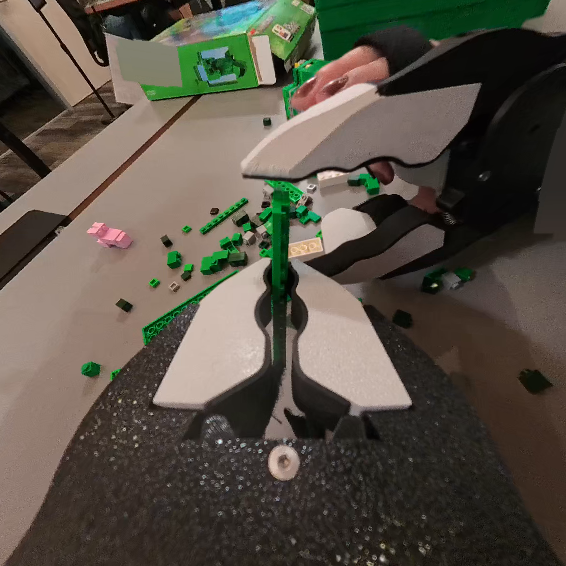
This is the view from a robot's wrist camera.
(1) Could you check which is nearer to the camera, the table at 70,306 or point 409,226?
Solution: That's point 409,226.
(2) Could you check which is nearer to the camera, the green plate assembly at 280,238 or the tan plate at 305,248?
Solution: That's the green plate assembly.
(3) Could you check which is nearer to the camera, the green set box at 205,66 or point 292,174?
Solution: That's point 292,174.
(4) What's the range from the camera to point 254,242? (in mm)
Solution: It's roughly 260 millimetres from the lens.
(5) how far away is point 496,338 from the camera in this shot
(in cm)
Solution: Maybe 16.7 centimetres.
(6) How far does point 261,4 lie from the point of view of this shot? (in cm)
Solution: The depth is 49.6 centimetres.
